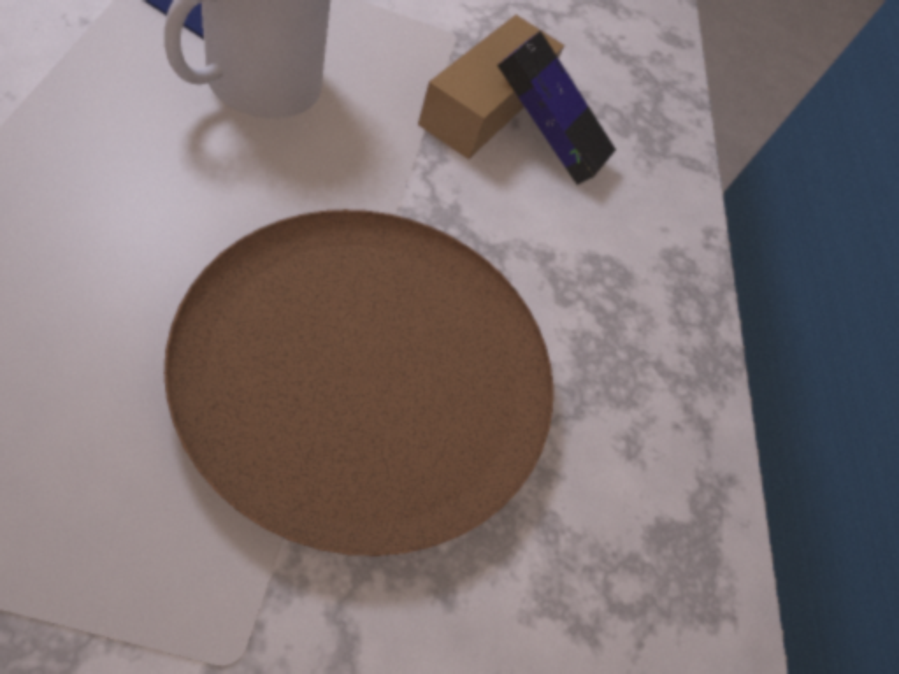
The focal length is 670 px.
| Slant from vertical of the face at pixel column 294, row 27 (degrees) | 0 |
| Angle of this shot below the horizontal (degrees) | 56 |
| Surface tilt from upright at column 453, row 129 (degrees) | 0 |
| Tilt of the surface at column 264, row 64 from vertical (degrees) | 0 |
